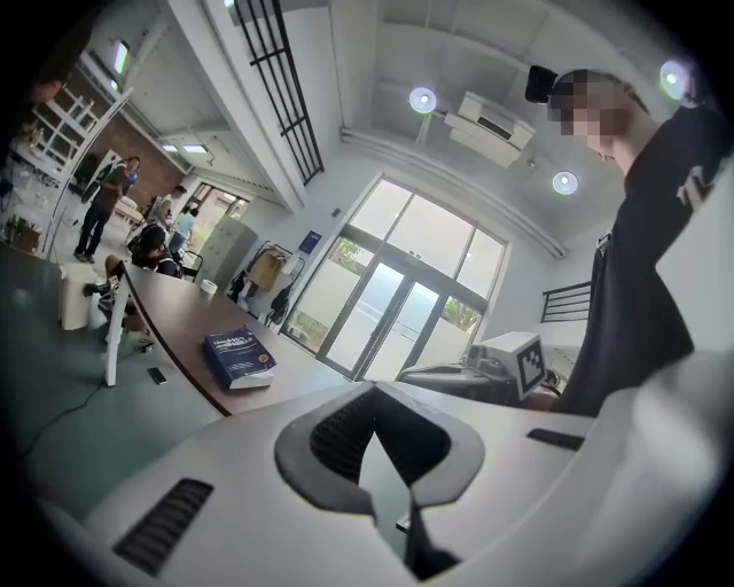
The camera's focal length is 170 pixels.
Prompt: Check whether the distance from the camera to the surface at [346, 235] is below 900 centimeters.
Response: yes

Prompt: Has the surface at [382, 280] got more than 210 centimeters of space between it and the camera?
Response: yes

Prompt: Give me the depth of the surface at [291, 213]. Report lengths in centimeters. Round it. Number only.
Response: 331

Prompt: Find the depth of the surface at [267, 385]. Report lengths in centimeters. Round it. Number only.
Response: 53

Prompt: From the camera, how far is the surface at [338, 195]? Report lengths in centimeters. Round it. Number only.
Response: 341

